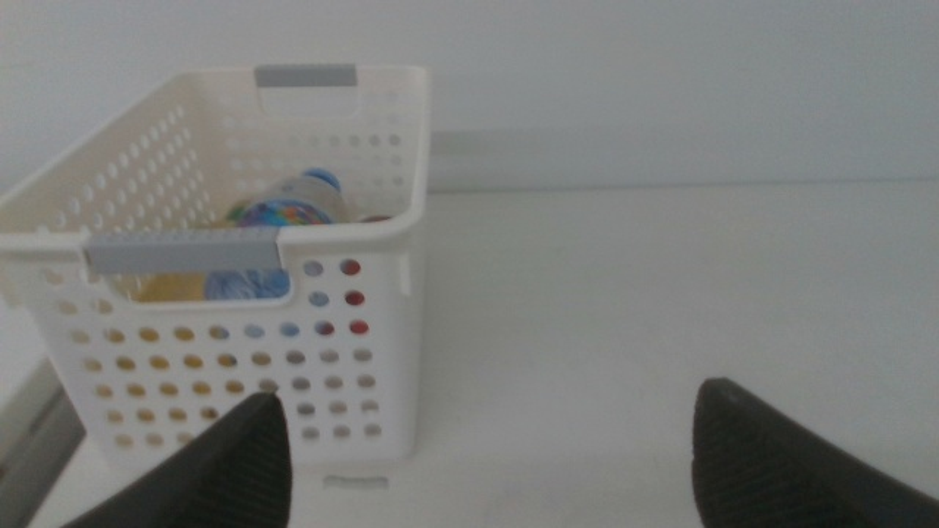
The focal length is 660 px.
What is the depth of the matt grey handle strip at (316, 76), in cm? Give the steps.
Actual size ≈ 7.2 cm
Endpoints: (254, 76), (355, 76)
Size in the image = 355 - 254 = 101 px
Depth = focal length * actual size / size in the image = 660 * 7.2 / 101 = 47.0 cm
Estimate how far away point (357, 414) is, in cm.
32.0
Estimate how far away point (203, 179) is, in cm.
50.5
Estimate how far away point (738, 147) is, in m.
0.631
